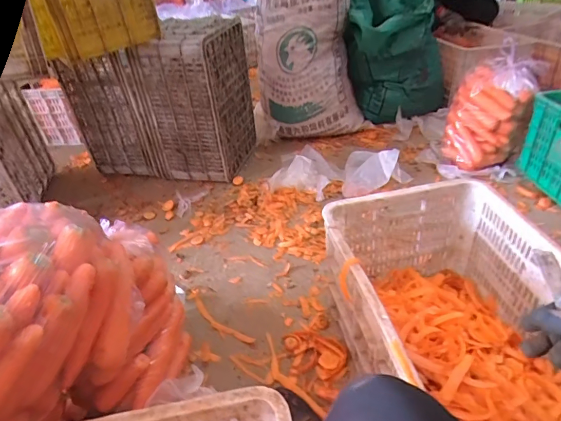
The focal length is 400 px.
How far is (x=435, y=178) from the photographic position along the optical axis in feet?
4.61

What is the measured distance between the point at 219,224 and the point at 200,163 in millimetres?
295

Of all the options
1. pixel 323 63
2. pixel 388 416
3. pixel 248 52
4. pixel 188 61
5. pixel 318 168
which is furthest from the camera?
pixel 248 52

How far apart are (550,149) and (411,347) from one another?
34.65 inches

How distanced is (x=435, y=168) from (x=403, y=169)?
0.16 m

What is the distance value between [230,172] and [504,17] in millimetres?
1803

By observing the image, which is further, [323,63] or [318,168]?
[323,63]

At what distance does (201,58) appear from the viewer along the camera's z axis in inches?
48.90

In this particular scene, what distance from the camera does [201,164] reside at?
4.715 feet

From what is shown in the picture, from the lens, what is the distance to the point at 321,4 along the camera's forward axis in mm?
1510

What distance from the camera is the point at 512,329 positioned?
2.470 ft

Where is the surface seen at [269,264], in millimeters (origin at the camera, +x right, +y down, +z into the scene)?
(-29, 149, 1105)

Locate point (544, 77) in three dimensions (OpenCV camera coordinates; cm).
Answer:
(93.0, -46.9, 141.1)

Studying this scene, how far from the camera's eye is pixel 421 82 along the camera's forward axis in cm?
166.0

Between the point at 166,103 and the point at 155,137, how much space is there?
0.15 m

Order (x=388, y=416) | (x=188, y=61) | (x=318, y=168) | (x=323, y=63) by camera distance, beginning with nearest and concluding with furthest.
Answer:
(x=388, y=416)
(x=188, y=61)
(x=318, y=168)
(x=323, y=63)

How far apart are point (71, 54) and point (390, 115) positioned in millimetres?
1244

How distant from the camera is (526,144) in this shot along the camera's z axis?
130.2 cm

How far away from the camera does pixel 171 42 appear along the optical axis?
123.5 centimetres

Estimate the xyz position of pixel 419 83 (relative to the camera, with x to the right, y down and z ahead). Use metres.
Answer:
(0.577, -0.526, 1.664)

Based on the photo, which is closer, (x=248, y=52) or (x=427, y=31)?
(x=427, y=31)

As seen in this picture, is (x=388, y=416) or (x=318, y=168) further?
(x=318, y=168)

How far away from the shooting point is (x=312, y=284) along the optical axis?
3.372 ft
